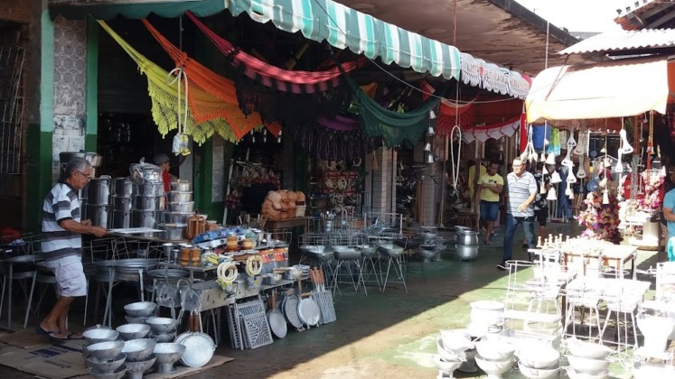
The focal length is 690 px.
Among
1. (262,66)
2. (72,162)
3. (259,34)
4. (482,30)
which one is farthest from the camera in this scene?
(482,30)

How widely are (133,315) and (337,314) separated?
2729mm

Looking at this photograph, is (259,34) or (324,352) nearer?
(324,352)

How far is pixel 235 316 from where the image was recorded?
687 centimetres

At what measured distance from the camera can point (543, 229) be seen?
15290mm

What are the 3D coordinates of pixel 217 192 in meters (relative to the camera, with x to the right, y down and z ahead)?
(-1.81, 0.05, 10.62)

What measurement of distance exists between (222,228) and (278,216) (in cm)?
298

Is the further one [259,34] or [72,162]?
[259,34]

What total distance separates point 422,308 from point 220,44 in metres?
4.03

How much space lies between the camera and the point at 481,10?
12.5m

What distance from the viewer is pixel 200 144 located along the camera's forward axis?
990 cm

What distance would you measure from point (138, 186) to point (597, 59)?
25.6 ft

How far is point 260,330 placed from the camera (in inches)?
277

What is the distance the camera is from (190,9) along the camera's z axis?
671cm

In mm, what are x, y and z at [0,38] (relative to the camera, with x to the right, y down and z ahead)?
(-3821, -1724, 8123)

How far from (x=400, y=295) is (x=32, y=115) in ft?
16.6

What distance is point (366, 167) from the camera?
47.4 ft

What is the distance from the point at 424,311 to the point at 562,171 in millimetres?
11369

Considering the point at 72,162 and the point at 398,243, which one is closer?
the point at 72,162

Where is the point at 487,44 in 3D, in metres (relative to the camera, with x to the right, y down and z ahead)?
(3.44, -3.33, 15.67)

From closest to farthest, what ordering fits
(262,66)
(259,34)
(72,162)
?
(72,162) < (262,66) < (259,34)

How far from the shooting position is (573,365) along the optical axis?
542 cm

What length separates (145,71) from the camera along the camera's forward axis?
7.70 meters
